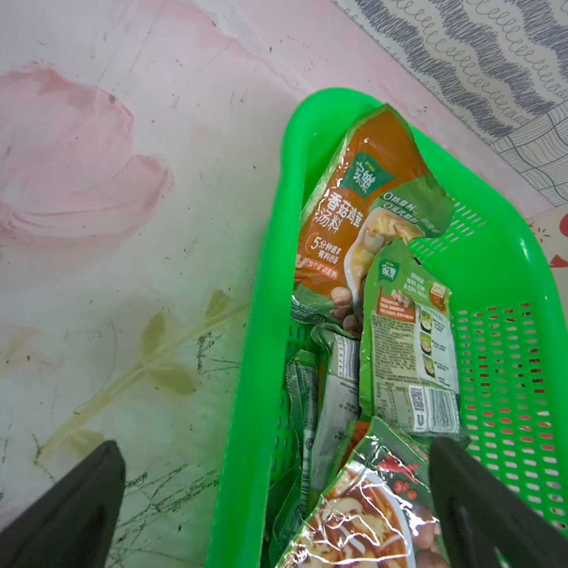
If the wrist turned the camera toward the packet at x=378, y=199, would it be turning right or left?

Right.

Between saying the green perforated basket at x=524, y=417 is on the photo's right and saying it is on the photo's left, which is accurate, the first or the second?

The first.

